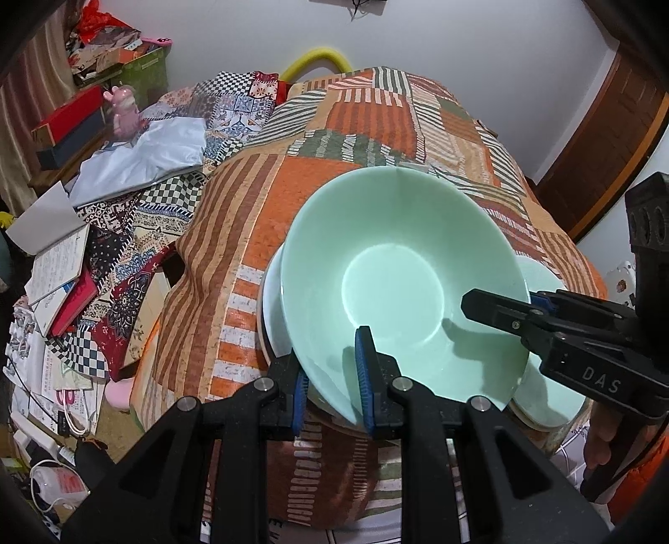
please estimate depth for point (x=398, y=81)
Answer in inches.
The depth is 22.7 in.
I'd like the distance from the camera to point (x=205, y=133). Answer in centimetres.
About 58.7 cm from the camera.
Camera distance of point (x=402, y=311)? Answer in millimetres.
I'd estimate 151 mm.
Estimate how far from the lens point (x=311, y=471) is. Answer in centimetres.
The depth is 12.0 cm.
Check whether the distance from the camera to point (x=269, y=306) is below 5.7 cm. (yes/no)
No
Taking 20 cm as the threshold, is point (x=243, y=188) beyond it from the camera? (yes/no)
Yes
